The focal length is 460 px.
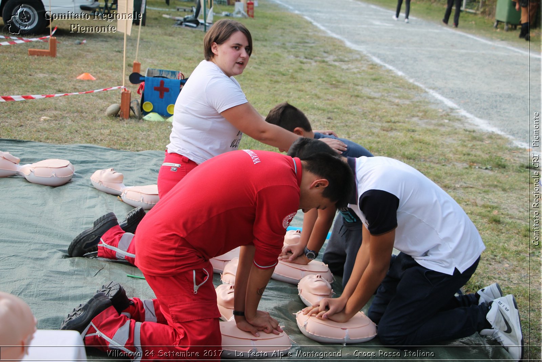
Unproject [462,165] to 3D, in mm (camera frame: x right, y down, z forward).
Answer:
(2242, -186, 5434)

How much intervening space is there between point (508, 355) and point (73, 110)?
533cm

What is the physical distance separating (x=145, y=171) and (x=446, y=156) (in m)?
3.55

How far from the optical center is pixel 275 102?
7133 mm

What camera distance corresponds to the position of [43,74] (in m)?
7.10

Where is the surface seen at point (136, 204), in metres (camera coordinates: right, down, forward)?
(-1.03, 0.18, 3.53)

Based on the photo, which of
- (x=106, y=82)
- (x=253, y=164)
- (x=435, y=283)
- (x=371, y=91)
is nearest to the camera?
(x=253, y=164)

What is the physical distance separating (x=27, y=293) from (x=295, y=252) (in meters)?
1.51

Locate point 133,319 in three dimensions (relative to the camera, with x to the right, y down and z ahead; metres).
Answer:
(-0.65, 0.66, 2.21)

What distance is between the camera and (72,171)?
3.73 meters

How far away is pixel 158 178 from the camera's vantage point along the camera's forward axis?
297 centimetres

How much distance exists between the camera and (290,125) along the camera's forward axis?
2889 mm

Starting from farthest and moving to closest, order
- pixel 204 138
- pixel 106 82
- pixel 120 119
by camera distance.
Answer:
pixel 106 82 → pixel 120 119 → pixel 204 138

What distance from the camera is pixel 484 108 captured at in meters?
7.81

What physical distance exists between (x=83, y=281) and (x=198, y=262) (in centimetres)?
91

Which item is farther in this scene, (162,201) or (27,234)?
(27,234)

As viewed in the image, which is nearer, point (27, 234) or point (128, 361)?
point (128, 361)

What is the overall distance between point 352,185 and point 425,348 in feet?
3.50

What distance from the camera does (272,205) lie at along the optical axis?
1.92 m

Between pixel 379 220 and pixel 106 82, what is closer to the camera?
pixel 379 220

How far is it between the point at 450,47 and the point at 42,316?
12.9m

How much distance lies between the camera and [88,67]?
7.98 metres

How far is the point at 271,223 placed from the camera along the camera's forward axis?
194cm
